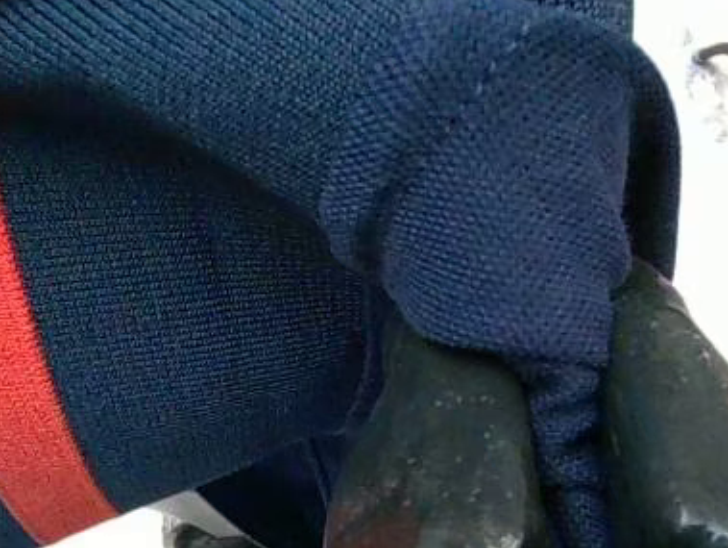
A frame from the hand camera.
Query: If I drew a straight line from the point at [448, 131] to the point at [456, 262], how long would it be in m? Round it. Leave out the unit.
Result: 0.01
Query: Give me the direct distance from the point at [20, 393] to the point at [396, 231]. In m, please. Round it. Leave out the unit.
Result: 0.07
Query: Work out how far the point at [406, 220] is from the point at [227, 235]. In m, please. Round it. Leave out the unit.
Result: 0.04
